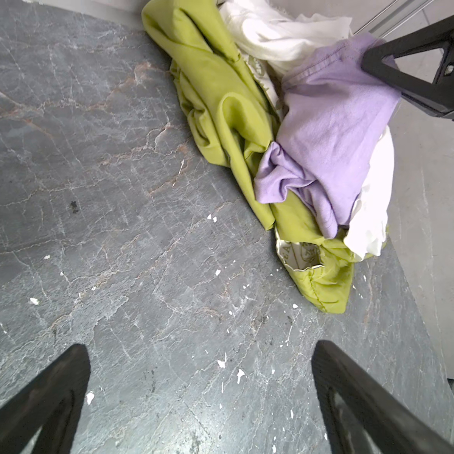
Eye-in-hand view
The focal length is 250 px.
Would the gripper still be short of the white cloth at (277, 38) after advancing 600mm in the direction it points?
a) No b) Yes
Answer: a
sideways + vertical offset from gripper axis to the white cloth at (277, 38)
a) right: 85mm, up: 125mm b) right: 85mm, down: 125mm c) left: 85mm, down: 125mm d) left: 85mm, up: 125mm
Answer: a
